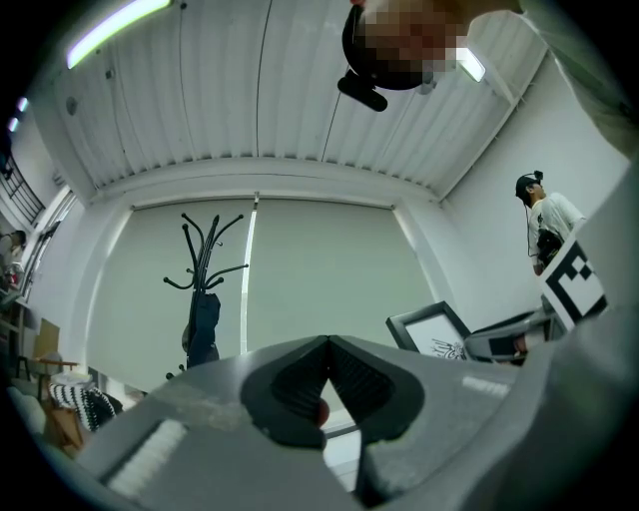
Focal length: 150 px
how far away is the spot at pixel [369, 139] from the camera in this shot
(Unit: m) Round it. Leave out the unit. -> 1.4
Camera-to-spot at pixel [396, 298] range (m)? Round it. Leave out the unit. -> 1.2
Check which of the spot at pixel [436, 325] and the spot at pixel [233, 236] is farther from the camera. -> spot at pixel [233, 236]
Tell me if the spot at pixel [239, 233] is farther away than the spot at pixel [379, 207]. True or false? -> False
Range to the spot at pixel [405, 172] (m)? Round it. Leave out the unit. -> 1.7
